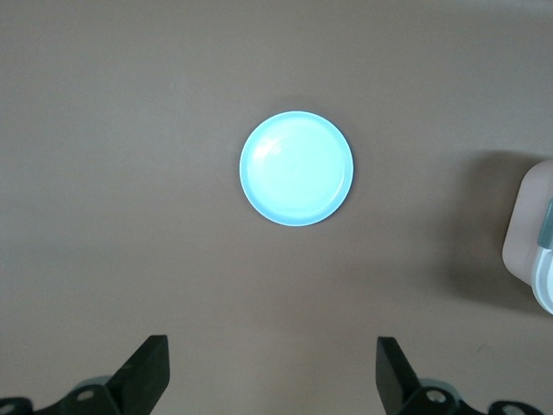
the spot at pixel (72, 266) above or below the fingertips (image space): above
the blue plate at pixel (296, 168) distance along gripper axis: 0.43 meters
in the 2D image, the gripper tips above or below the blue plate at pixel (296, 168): below
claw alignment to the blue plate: 0.01 meters right; 0.12 meters up
